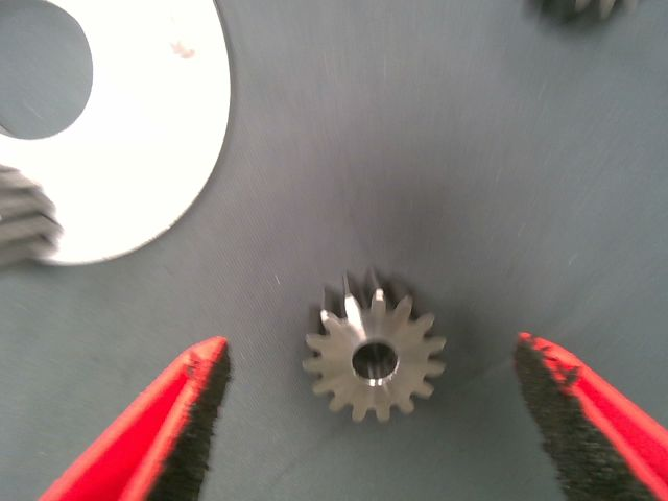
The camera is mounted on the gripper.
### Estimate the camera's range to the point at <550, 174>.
16.0 centimetres

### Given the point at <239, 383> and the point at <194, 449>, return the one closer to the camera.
The point at <194, 449>

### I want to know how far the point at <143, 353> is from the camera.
16.8 centimetres

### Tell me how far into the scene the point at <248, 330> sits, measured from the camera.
16.6 centimetres

